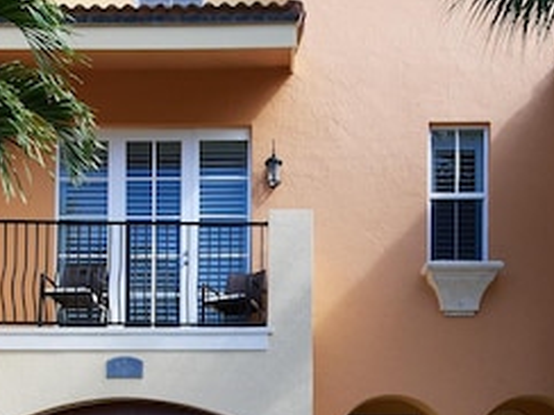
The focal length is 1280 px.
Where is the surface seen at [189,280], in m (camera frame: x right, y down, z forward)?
(-0.99, 0.82, 14.50)

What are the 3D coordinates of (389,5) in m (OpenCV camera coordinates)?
(1.30, -2.34, 14.92)

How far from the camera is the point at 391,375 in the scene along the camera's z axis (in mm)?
14568

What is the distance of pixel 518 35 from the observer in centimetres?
1474

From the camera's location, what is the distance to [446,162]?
49.3 feet

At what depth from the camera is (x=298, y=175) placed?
14.8m

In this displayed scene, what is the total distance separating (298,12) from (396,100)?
2.02m

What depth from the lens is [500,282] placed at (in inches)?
577

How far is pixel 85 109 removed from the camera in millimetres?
11965

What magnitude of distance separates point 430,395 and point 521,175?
2.71 meters

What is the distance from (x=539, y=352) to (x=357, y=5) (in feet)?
14.6

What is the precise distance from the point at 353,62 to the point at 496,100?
170cm

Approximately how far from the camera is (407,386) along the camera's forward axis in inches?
574

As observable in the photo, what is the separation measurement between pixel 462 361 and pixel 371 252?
1.59 meters

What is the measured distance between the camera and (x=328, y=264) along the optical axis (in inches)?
579

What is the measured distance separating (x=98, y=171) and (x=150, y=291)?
1.56m

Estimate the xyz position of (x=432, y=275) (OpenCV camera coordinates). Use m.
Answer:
(1.74, 0.76, 14.47)

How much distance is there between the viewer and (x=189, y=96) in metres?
14.8
